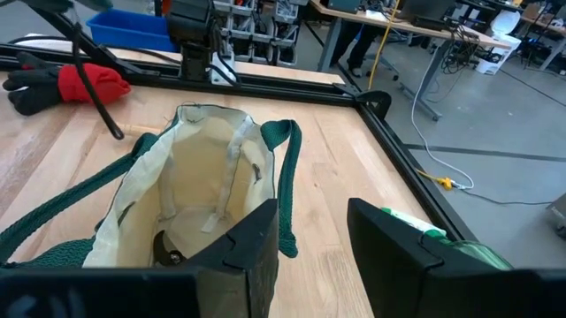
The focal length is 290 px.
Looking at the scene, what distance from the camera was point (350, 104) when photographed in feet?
2.184

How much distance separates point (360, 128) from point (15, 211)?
1.814 ft

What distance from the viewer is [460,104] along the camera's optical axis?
127.94 inches

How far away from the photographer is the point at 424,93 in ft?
9.568

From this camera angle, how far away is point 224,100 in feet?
1.883

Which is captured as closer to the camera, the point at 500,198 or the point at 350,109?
the point at 350,109

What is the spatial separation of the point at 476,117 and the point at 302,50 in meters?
2.044

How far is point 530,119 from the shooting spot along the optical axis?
3.307 m

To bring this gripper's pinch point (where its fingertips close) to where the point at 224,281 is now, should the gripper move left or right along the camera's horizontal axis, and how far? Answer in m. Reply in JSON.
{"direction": "left", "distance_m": 0.020}

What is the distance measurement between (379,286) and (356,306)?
10.21 inches

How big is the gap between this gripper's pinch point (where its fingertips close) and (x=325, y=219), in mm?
289

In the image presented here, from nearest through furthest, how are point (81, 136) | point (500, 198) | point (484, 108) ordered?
point (81, 136) → point (500, 198) → point (484, 108)

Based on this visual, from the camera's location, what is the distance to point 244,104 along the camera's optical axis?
0.579 metres

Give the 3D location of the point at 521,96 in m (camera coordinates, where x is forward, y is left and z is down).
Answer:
(3.934, -3.295, -0.891)

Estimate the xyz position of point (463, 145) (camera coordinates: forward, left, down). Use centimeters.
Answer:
(250.7, -158.4, -13.6)

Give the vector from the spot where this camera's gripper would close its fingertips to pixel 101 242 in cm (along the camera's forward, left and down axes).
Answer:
(4.9, 11.3, 2.7)

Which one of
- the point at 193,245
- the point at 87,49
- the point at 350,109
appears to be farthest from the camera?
the point at 350,109

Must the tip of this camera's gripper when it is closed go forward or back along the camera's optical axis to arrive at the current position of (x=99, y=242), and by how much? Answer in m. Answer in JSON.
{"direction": "forward", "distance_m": 0.047}

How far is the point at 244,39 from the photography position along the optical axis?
2060 mm

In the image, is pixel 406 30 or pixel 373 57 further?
pixel 373 57

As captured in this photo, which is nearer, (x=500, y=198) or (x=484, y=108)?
(x=500, y=198)

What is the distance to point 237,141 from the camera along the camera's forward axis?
0.279m

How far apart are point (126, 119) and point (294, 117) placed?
30.2 centimetres

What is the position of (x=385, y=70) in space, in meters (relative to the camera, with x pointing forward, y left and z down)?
(3.654, -1.291, -1.162)

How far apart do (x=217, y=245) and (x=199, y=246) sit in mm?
267

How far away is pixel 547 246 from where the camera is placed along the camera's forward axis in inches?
67.38

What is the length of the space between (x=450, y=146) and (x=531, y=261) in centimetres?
109.8
